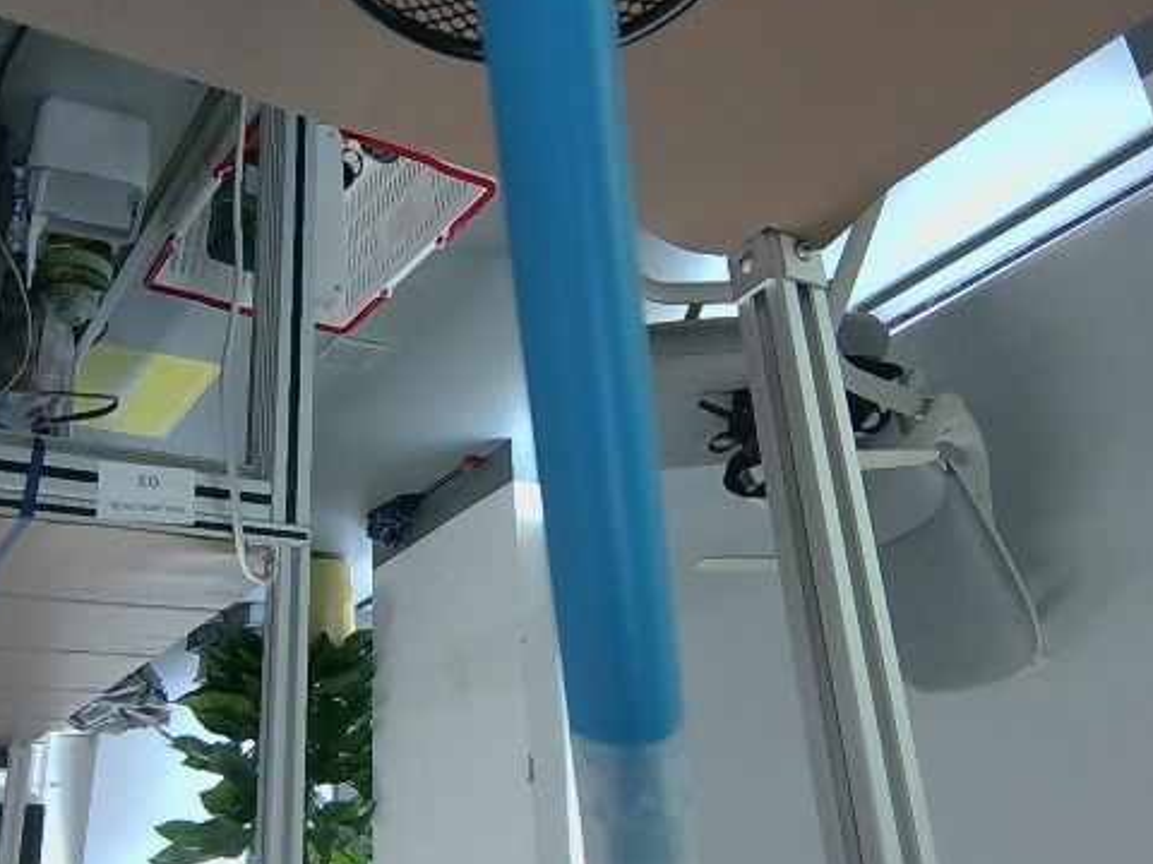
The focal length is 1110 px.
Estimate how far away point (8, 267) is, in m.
1.422
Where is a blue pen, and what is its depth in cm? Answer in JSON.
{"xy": [589, 346], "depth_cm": 11.2}
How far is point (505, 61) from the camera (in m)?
0.110
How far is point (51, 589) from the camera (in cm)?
108.2
